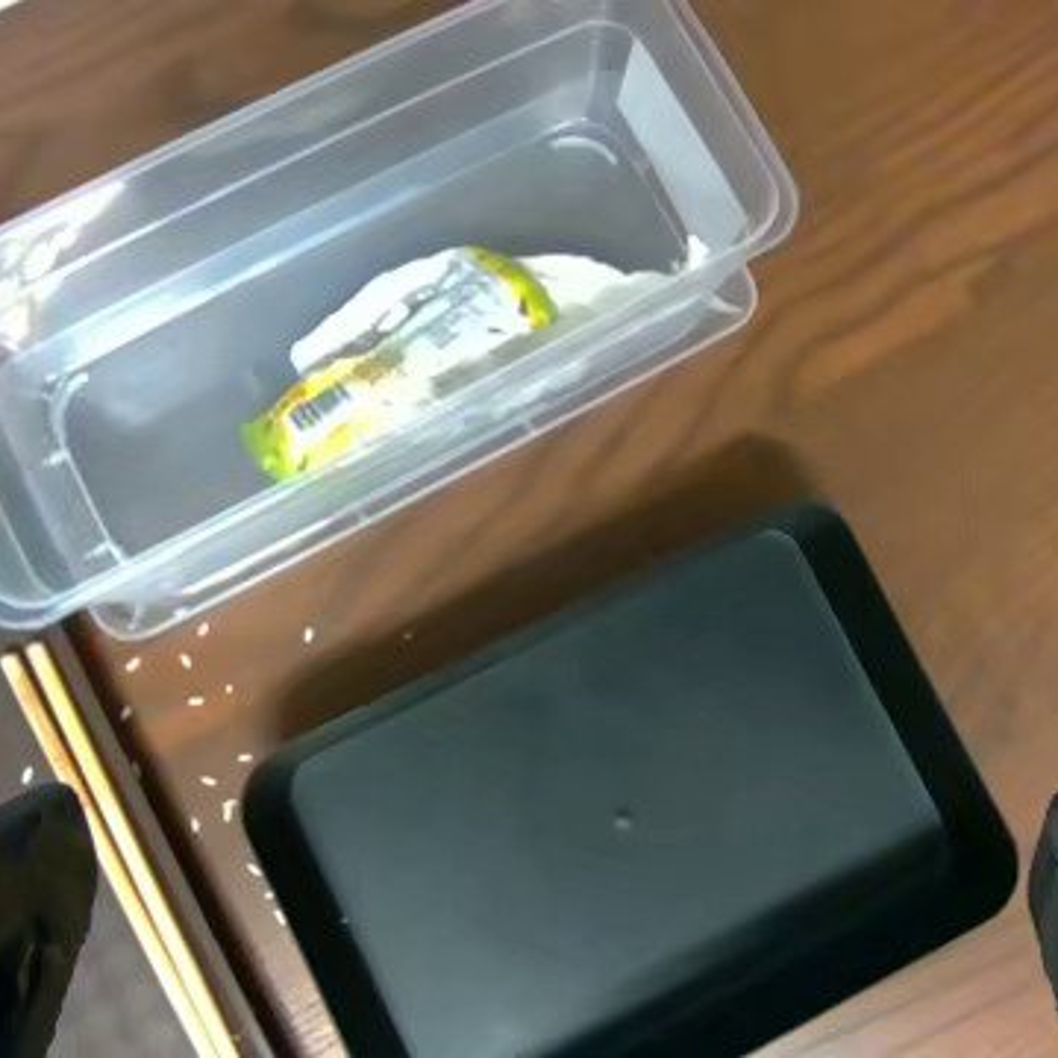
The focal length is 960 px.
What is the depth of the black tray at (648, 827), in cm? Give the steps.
Actual size ≈ 27.7 cm
Edge pixels: (325, 990), (934, 696)
Size in pixels = sqrt((934 - 325)^2 + (990 - 696)^2) = 676 px
Depth = focal length * actual size / size in pixels = 960 * 27.7 / 676 = 39.3 cm
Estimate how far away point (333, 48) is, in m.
0.450
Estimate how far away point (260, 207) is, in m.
0.396
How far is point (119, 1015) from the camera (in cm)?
39.1
